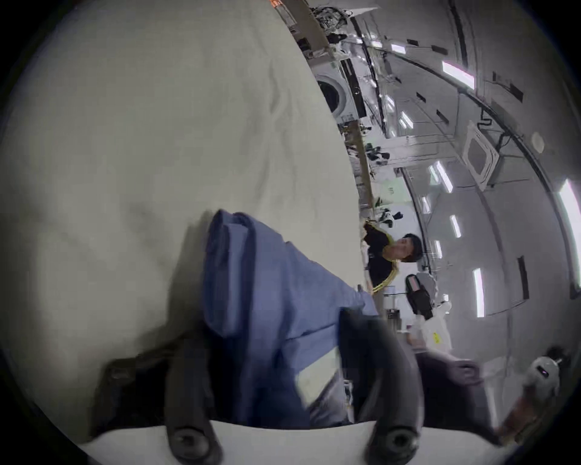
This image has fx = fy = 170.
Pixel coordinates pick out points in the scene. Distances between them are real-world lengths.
Euclidean distance the point at (349, 109) to the point at (423, 141) ... 21.4 feet
point-to-point distance the point at (396, 202)–the point at (395, 157) ... 8.5 feet
measured depth of the point at (395, 157) ... 18.8 feet
camera-to-point at (416, 147) distance ... 16.7 feet
greater camera distance (the point at (423, 141), the point at (429, 268)) ... the point at (429, 268)
further back: the point at (396, 202) or the point at (349, 109) ... the point at (396, 202)
sensor-to-point at (407, 154) distance ... 17.9 feet
